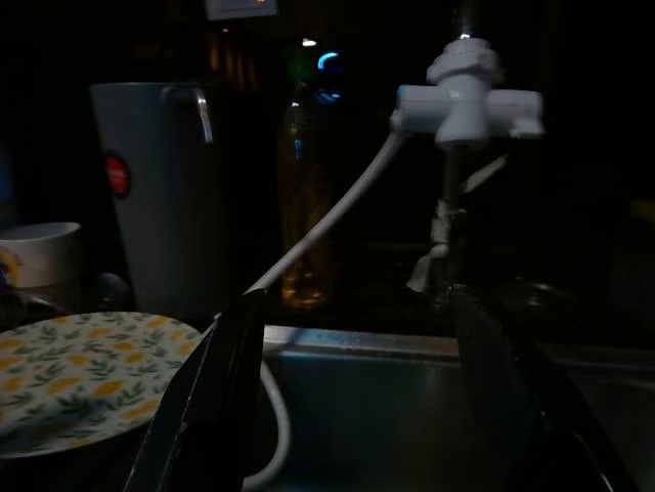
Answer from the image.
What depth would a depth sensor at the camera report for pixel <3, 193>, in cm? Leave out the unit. 50.9
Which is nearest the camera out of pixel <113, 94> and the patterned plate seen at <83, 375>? patterned plate seen at <83, 375>
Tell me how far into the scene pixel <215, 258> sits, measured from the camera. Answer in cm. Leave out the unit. 43.3
